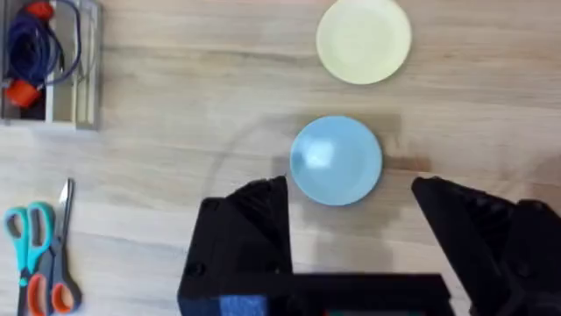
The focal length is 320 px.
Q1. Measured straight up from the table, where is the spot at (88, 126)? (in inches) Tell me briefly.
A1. Its height is 0.9 inches.

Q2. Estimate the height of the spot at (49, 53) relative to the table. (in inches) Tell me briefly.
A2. It's 1.9 inches up.

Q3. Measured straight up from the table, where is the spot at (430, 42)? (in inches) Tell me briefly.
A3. It's 0.0 inches up.

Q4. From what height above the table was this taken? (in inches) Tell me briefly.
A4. It's 16.7 inches up.

